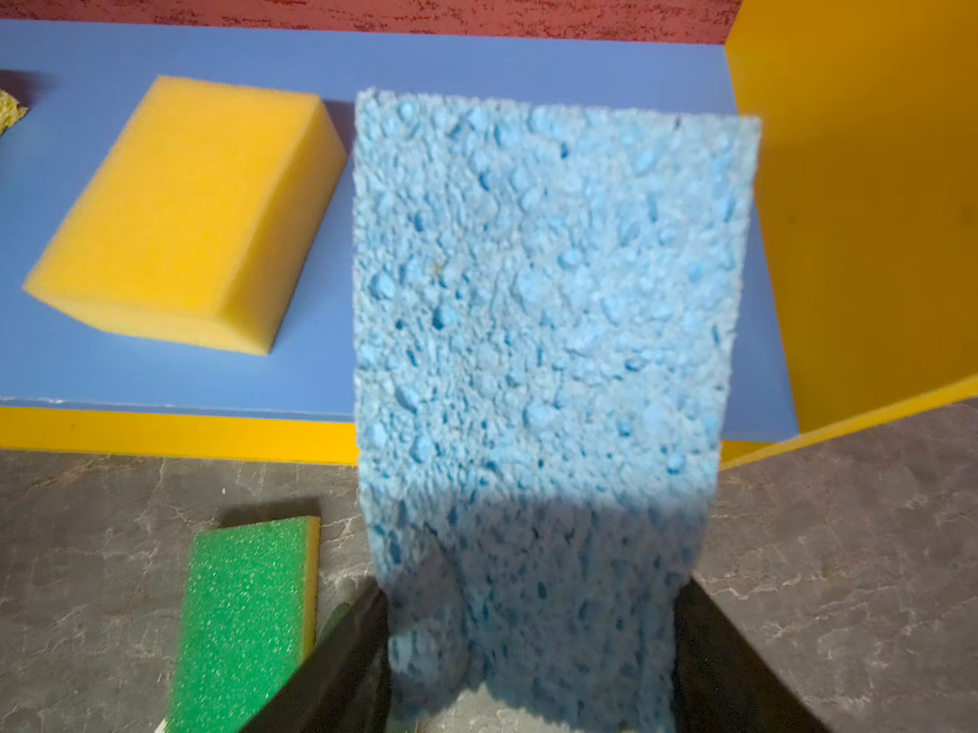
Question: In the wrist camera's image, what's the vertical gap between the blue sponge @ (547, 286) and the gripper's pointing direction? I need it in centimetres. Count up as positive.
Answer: 6.6

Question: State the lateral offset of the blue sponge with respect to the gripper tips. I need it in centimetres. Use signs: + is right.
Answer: 0.5

